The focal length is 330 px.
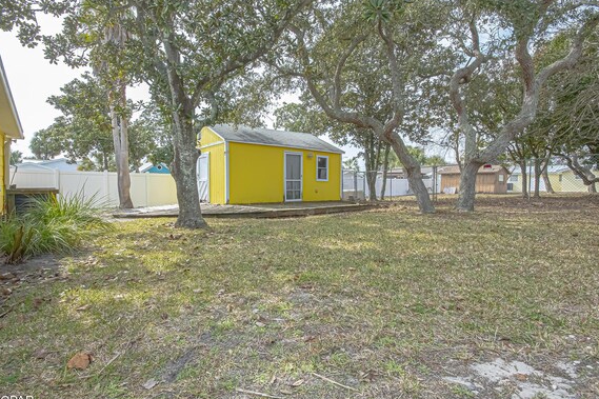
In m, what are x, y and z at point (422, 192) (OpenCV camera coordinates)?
(3.49, -0.21, 9.54)

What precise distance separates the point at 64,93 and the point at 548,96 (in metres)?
18.2

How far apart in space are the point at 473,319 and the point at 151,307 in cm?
238

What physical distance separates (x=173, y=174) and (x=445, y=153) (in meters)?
14.2

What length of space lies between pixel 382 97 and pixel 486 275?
13.1 metres

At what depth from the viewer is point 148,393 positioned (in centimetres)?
158

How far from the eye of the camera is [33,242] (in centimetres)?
422

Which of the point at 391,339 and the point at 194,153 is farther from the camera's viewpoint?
the point at 194,153

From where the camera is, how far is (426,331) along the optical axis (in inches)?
86.1

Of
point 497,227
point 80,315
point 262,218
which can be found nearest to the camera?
point 80,315

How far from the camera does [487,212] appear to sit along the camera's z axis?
387 inches

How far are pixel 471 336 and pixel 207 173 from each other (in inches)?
477

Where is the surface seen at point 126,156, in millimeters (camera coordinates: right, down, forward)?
(-6261, -1567, 12006)

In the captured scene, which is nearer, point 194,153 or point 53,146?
point 194,153

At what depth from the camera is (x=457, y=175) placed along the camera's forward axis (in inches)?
1331

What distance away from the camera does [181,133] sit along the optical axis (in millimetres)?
6619

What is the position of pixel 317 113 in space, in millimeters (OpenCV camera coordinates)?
(810, -3955, 15279)

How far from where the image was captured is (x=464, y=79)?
955 centimetres

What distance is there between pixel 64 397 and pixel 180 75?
5561 millimetres

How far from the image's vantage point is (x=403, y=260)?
4.04 meters

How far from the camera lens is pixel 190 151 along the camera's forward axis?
6.69 metres

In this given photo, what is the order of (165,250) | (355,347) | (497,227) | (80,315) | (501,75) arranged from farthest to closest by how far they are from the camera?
(501,75), (497,227), (165,250), (80,315), (355,347)

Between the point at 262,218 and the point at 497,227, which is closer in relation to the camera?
the point at 497,227
